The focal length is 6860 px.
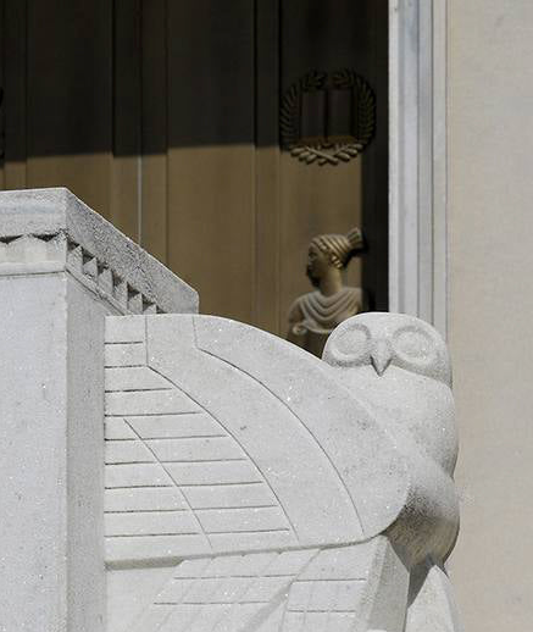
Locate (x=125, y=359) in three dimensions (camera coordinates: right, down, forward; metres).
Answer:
(-0.33, 0.10, 16.04)

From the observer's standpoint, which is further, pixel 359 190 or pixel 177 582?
pixel 359 190

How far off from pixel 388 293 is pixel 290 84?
4.44 ft

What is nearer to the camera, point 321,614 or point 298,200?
point 321,614

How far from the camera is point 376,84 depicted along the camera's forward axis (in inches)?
1056

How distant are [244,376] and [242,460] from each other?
0.68 ft

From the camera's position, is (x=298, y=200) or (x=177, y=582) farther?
(x=298, y=200)

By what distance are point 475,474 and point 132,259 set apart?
25.3 ft

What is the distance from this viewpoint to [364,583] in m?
15.5

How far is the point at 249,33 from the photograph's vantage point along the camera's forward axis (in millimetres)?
27258

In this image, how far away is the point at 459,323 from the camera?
2435cm

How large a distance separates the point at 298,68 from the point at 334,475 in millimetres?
11405

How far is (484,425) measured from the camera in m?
24.1

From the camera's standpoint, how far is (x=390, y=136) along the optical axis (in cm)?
2517

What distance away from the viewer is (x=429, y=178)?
976 inches

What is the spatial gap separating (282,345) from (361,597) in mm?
688

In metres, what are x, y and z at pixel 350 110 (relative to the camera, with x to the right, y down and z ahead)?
(0.33, -0.80, 26.80)

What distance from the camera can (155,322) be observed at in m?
16.0

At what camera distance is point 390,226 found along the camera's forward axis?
24935 mm

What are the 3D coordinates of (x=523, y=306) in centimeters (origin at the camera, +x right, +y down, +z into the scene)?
(91, -3, 2426)

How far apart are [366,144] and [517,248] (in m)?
2.47
